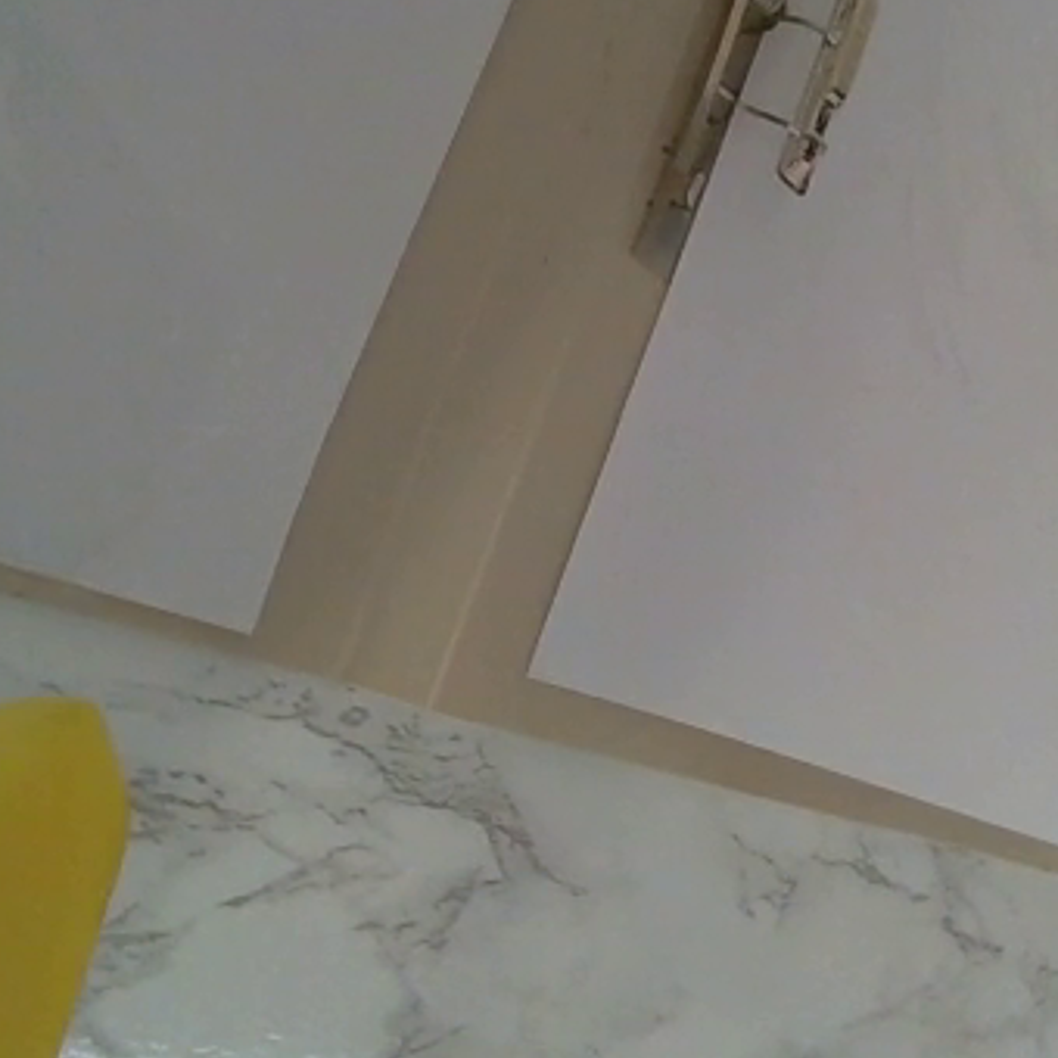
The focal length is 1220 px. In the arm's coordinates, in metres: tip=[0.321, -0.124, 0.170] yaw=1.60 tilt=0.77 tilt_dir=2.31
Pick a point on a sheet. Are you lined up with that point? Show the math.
Sheet: pixel (997, 514)
Going straight down, the gripper lands at: (205, 521)
Offset right in the image ~ 0.191 m
Offset up in the image ~ -0.011 m
Image right, in the arm's axes = (cos(yaw), sin(yaw)) = (cos(1.60), sin(1.60)) = (-0.029, 1.000)
Image up, in the arm's axes = (-sin(yaw), cos(yaw)) = (-1.000, -0.029)
Move = offset right * image right + offset up * image up = 0.191 * (-0.029, 1.000) + (-0.011) * (-1.000, -0.029) = (0.005, 0.191) m
Target = tip + move = (0.321, -0.124) + (0.005, 0.191) = (0.326, 0.067) m
Distance to move = sqrt(0.005**2 + 0.191**2) = 0.191 m
Lined up (within 0.02 m)? 0.191 >= 0.02, so no
